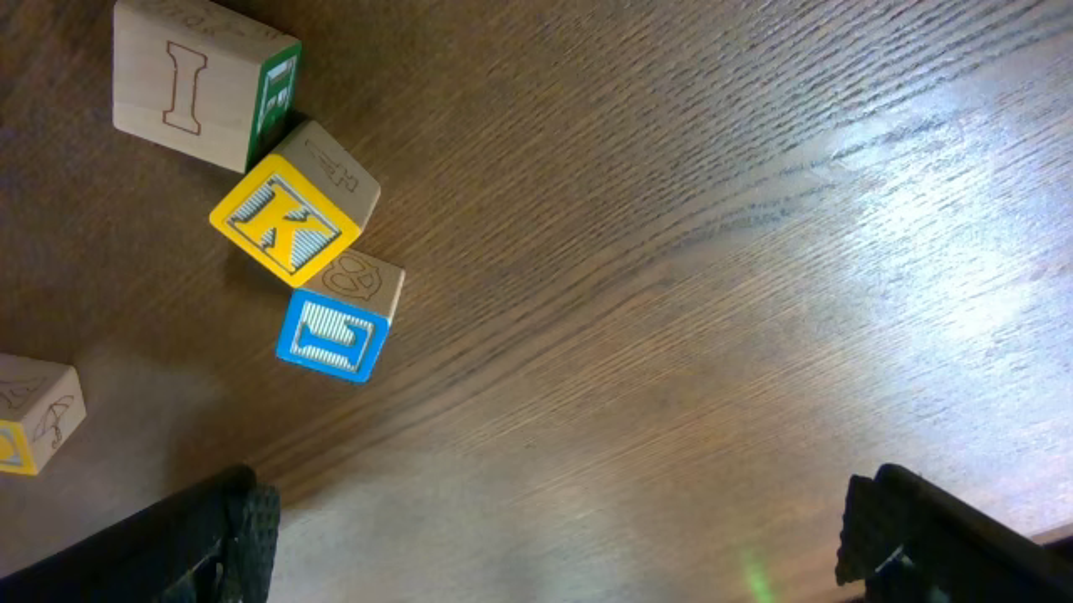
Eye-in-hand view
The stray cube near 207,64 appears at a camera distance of 12.2 centimetres.
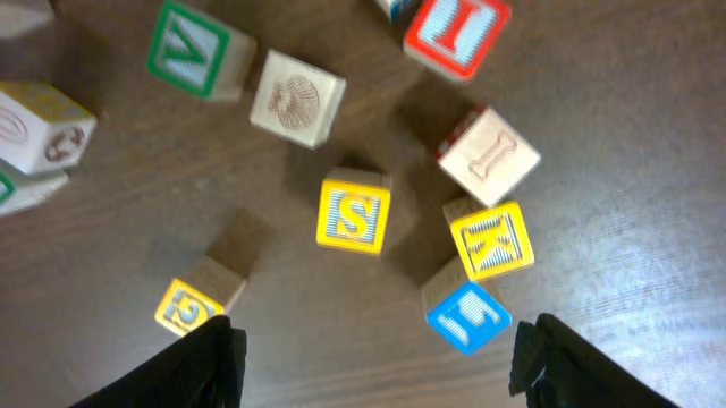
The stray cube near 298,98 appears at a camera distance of 15.2 centimetres.
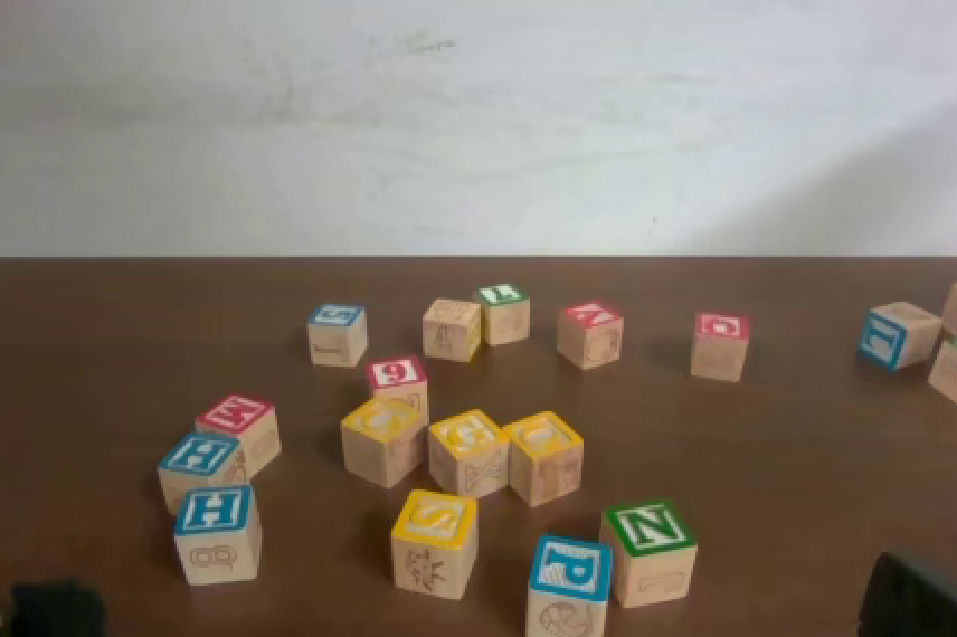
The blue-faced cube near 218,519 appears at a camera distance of 30.7 centimetres.
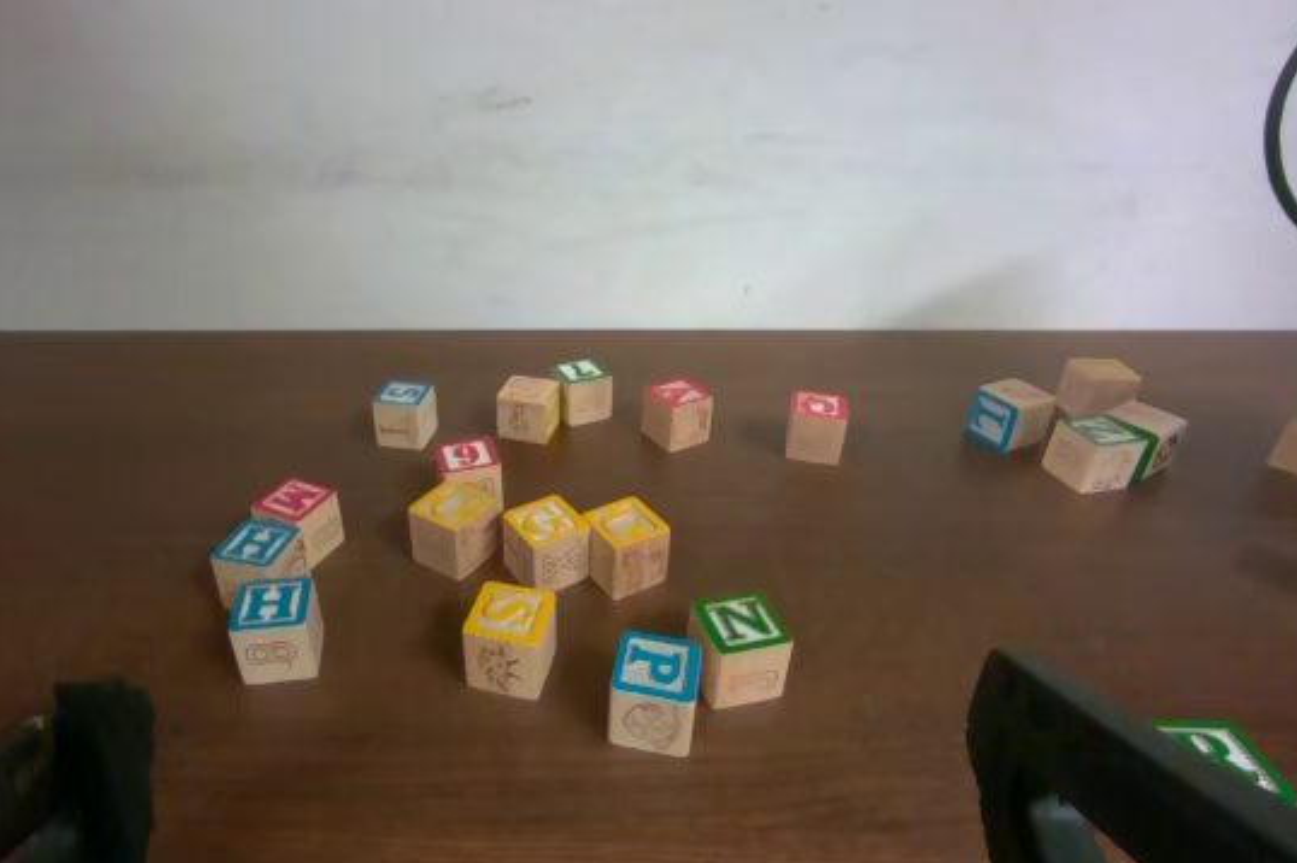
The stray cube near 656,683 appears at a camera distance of 27.7 centimetres.
